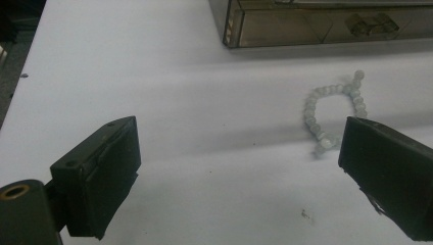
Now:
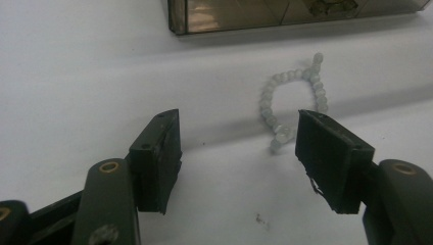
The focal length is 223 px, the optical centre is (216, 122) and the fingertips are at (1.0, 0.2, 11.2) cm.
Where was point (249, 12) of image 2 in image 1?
[294, 31]
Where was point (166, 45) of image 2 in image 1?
[219, 56]
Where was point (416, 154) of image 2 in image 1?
out of view
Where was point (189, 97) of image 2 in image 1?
[240, 103]
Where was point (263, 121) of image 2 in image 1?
[307, 128]
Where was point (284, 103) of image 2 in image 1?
[326, 114]
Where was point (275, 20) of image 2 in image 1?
[317, 39]
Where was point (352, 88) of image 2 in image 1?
[392, 104]
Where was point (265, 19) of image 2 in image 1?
[307, 38]
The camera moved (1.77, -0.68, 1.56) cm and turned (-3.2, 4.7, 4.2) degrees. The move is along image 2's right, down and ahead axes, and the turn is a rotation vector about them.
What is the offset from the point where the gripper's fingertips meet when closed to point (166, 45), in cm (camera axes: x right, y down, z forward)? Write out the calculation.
Same point in image 1: (219, 56)
Lens distortion: small
Corrected for the turn = (219, 56) rotated by (3.2, -4.7, -4.2) degrees = (195, 43)
Shift in x = 195 - 166 = 29 px
Pixels from centre = 195 - 216 = -21 px
Depth = (focal length * move right - pixels from centre * move ahead) / shift = (223 * 1.77 - (-21) * 1.56) / 29 = (394.71 - (-32.76)) / 29 = 427.47 / 29 = 14.7 cm
Right of the camera = (x - centre x) * depth / focal length = (166 - 216) * 14.7 / 223 = -3.3 cm
Down from the camera = (y - centre y) * depth / focal length = (45 - 122) * 14.7 / 223 = -5.1 cm
Offset = (right, down, depth) - fingertips = (-3.3, -5.1, 14.7) - (1.0, 0.2, 11.2) = (-4.3, -5.3, 3.5) cm
Between the fingers? no
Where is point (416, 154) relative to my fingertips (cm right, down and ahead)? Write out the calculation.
Same point in image 1: out of view, so can't triangulate
Depth ~ 12.3 cm
Right of the camera ~ 11.2 cm
Down from the camera ~ 1.8 cm
Offset = (right, down, depth) - fingertips = (11.2, 1.8, 12.3) - (1.0, 0.2, 11.2) = (10.2, 1.6, 1.1) cm
Between the fingers? no
